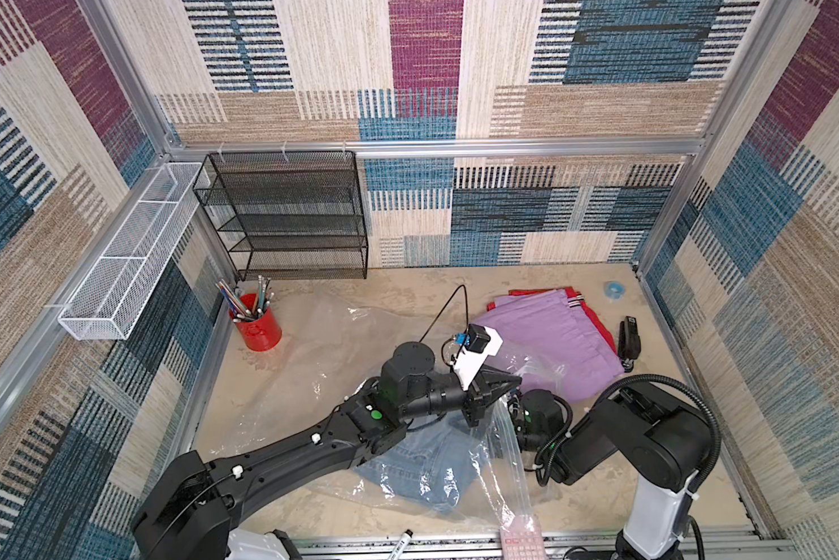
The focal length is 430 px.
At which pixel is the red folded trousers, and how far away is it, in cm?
(572, 295), 111.2 cm
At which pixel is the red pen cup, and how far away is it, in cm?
(260, 332), 101.5 cm
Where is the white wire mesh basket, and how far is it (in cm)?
(112, 296), 72.5 cm
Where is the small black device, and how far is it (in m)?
(628, 349), 1.001 m
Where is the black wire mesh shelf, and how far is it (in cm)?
(285, 214), 111.8 cm
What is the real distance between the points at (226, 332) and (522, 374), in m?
0.81
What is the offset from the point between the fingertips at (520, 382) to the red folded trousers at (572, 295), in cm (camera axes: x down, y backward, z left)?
-15.4, -43.4, -23.6
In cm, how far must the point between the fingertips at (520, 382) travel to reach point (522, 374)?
1.3
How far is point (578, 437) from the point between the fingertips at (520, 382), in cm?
12.2
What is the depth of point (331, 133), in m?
0.95
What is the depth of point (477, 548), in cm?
80.5
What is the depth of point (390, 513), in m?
0.81
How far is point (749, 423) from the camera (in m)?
0.88
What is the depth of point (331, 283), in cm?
121.5
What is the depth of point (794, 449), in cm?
77.0
